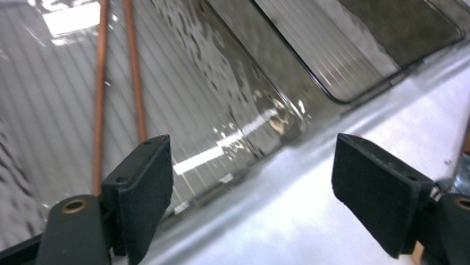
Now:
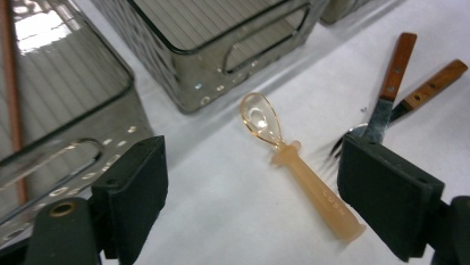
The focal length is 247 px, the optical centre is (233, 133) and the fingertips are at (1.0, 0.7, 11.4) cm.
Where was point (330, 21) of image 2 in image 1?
[415, 71]
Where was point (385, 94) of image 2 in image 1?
out of view
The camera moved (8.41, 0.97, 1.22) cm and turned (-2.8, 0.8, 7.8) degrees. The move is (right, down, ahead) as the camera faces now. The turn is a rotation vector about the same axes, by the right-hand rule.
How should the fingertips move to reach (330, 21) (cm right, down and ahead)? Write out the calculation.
Same point in image 1: (415, 71)
Lens distortion: small
Corrected for the turn = (415, 71) rotated by (2.8, -0.8, -7.8) degrees = (402, 35)
Parallax in x = 402 − 330 = 72 px
Pixels from centre = 402 − 233 = 169 px
Depth = (focal length × move right − pixels from centre × move ahead) / parallax = (247 × 8.41 − 169 × 1.22) / 72 = (2077.27 − 206.18) / 72 = 1871.09 / 72 = 26.0 cm
Right of the camera = (x − centre x) × depth / focal length = (330 − 233) × 26.0 / 247 = 10.2 cm
Down from the camera = (y − centre y) × depth / focal length = (21 − 133) × 26.0 / 247 = -11.8 cm
Offset = (right, down, depth) − fingertips = (10.2, -11.8, 26.0) − (1.0, 0.7, 11.4) = (9.2, -12.5, 14.6) cm
Between the fingers? no
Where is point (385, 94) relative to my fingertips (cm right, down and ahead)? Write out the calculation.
Same point in image 1: out of view, so can't triangulate
Depth ≈ 22.4 cm
Right of the camera = (x − centre x) × depth / focal length = (385 − 233) × 22.4 / 247 = 13.8 cm
Down from the camera = (y − centre y) × depth / focal length = (94 − 133) × 22.4 / 247 = -3.5 cm
Offset = (right, down, depth) − fingertips = (13.8, -3.5, 22.4) − (1.0, 0.7, 11.4) = (12.8, -4.2, 11.0) cm
Between the fingers? no
